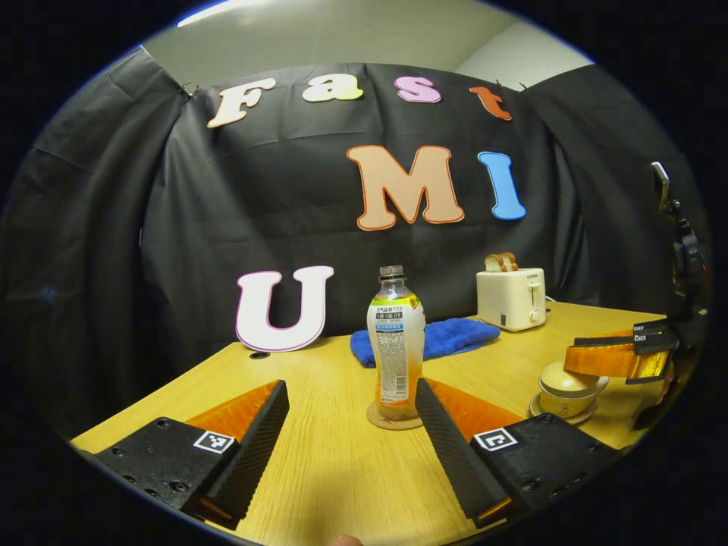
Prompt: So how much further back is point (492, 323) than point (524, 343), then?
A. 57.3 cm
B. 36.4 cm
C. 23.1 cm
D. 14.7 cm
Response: D

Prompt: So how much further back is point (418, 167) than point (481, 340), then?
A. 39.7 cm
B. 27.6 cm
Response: B

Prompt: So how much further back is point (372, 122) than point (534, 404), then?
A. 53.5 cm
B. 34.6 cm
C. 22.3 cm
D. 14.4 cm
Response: A

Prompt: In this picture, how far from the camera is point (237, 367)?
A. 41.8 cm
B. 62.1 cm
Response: A

